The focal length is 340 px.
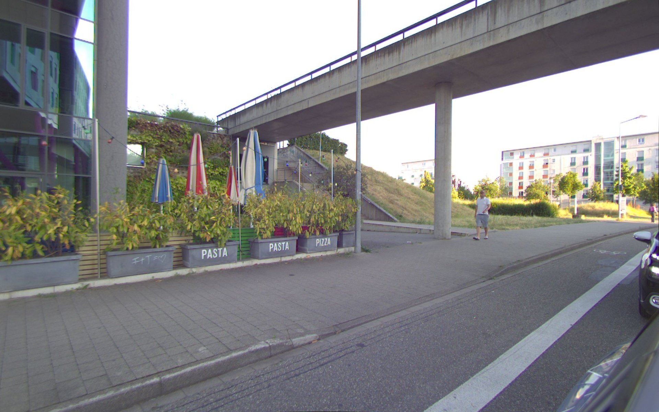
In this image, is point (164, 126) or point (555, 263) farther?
point (164, 126)

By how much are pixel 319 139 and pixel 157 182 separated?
16.1 meters

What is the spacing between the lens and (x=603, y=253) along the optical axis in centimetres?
970

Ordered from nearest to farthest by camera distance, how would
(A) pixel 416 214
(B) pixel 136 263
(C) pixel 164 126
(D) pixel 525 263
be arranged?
(B) pixel 136 263, (D) pixel 525 263, (C) pixel 164 126, (A) pixel 416 214

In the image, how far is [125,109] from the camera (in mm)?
7553

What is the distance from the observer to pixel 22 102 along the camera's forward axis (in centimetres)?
1120

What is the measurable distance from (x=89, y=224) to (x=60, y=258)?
1.92ft

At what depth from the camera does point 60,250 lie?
205 inches

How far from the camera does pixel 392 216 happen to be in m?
20.1

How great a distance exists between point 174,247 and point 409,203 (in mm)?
20031

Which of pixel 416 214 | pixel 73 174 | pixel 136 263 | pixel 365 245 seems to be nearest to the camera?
pixel 136 263

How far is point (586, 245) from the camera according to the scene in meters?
11.3

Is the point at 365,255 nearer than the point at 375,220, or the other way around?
the point at 365,255

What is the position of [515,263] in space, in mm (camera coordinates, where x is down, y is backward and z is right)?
(1297, -7428, 4140)

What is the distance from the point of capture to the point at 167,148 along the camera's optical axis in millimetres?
18917

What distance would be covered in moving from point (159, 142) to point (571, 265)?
18.9 metres

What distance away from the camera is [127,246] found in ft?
18.5

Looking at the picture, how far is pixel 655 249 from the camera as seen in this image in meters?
4.33

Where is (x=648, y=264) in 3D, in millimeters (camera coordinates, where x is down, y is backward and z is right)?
(751, -4264, 4053)

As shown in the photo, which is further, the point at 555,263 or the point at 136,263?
the point at 555,263

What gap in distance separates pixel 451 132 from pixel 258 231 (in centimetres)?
826

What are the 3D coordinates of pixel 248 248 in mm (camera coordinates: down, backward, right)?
(1004, -7616, -1720)

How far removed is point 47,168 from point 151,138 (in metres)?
7.10
